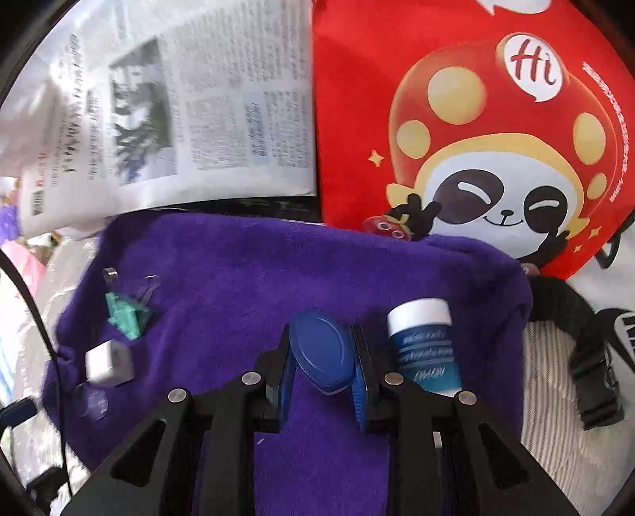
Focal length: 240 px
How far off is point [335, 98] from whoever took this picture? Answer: 9.6 centimeters
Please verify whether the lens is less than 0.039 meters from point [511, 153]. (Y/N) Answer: N
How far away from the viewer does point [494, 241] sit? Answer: 12.7 centimeters
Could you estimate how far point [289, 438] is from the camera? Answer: 11.2 centimeters
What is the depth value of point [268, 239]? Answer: 15.2 centimeters
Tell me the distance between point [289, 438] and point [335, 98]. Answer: 17.9 centimeters
